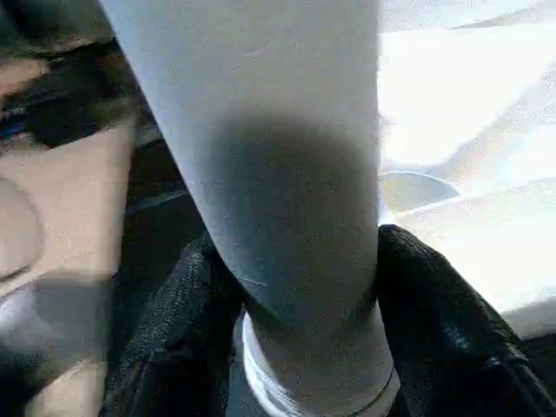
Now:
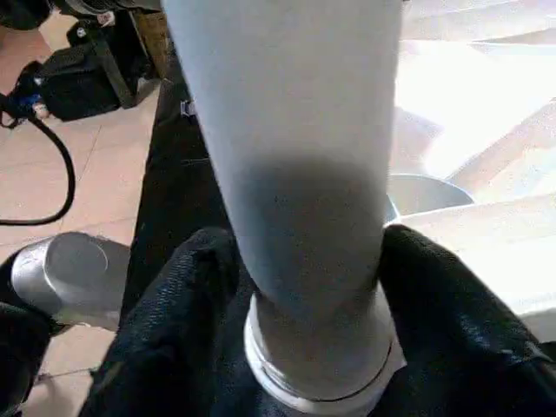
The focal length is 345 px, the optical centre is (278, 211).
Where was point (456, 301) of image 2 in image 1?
on the gripper
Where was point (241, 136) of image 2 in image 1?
moved
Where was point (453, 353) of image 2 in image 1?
on the gripper
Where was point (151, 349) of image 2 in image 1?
on the gripper
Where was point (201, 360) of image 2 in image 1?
on the gripper
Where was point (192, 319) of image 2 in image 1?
on the gripper
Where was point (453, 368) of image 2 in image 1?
on the gripper
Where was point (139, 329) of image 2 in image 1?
on the gripper
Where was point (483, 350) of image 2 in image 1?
on the gripper
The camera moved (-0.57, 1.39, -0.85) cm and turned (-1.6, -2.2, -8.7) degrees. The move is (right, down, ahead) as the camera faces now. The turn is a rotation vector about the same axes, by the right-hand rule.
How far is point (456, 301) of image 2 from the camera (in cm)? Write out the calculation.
In image 1: it moves with the camera, so can't triangulate
Depth ≈ 6.9 cm
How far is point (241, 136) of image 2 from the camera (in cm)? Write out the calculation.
In image 1: it moved, so can't triangulate
Depth ≈ 6.3 cm
